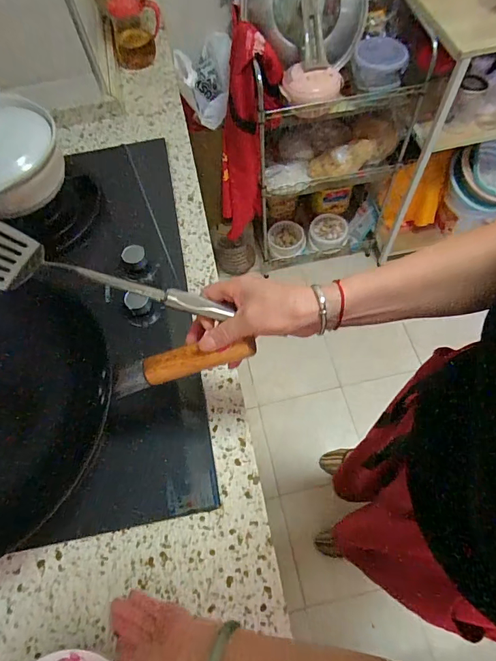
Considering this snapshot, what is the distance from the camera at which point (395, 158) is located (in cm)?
125.7

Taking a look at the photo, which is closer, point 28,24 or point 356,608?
point 28,24

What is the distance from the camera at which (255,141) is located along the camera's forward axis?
1.12 metres

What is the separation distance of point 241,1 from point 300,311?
1036 mm

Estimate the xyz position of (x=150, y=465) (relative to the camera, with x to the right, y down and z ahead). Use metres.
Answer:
(-0.134, 0.184, 0.552)

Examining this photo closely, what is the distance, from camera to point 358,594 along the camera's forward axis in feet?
3.69

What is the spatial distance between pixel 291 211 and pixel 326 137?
30.2 cm

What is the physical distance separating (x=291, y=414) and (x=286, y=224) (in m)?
0.73

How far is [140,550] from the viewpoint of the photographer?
0.53 meters

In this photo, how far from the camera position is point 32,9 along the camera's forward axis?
2.434 feet

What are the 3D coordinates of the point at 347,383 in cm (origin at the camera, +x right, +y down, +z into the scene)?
(34.6, 18.4, 140.8)

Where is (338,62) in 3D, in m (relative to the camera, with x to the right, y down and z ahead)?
(0.246, -0.730, 1.097)

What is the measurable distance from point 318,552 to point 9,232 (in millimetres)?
1134

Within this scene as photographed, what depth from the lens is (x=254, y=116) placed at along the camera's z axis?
1045 mm

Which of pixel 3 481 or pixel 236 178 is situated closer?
pixel 3 481

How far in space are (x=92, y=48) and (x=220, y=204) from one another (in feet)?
1.68

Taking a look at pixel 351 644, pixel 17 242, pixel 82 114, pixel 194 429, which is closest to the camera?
pixel 17 242

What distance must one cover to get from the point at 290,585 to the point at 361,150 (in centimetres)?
130.2

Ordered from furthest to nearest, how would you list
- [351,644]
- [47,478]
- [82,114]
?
[351,644] → [82,114] → [47,478]

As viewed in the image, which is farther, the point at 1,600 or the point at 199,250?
the point at 199,250

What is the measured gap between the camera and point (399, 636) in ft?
3.57

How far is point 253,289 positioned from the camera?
38.8cm

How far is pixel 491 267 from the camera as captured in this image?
0.37m
